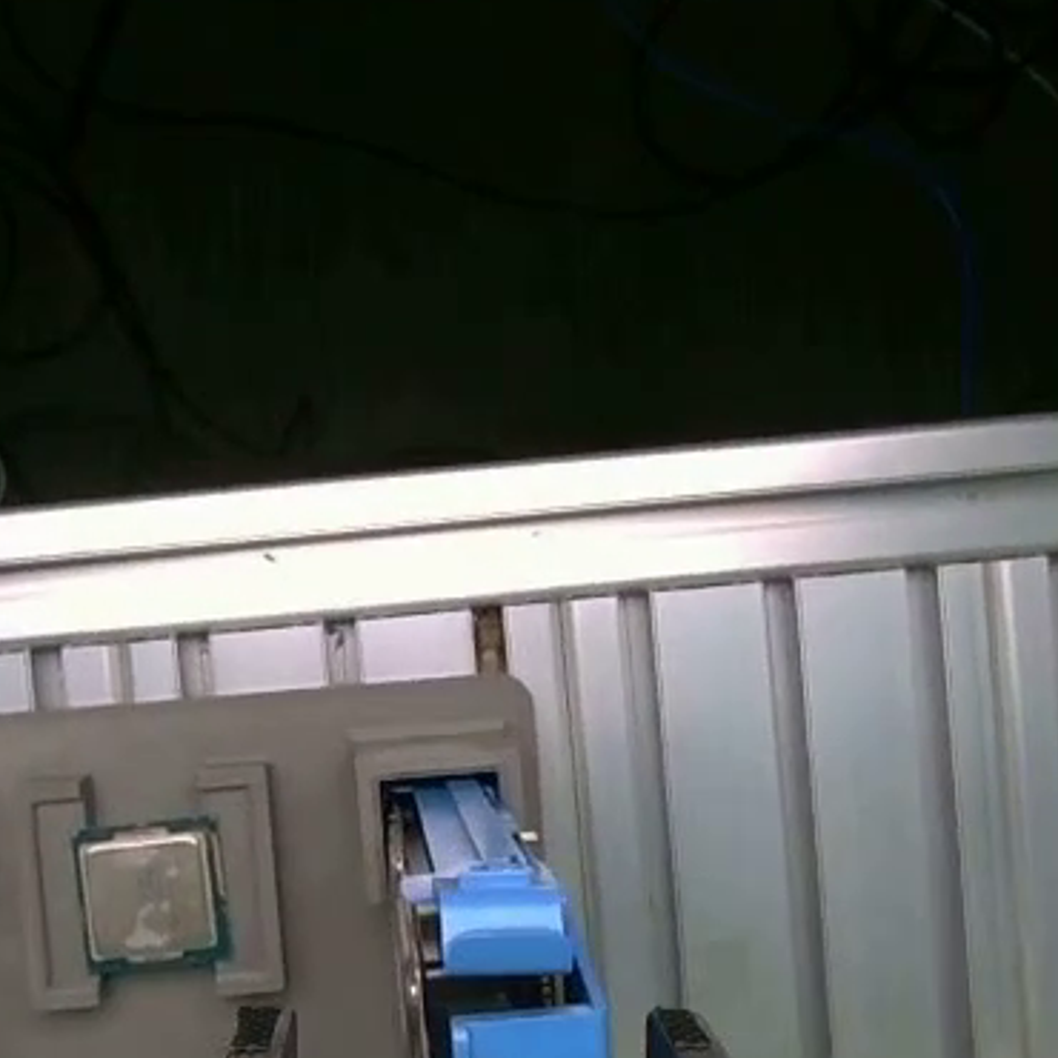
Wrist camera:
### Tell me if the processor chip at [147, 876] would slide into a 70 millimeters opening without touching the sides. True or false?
true

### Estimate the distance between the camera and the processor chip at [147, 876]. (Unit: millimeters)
It's roughly 286 millimeters from the lens.

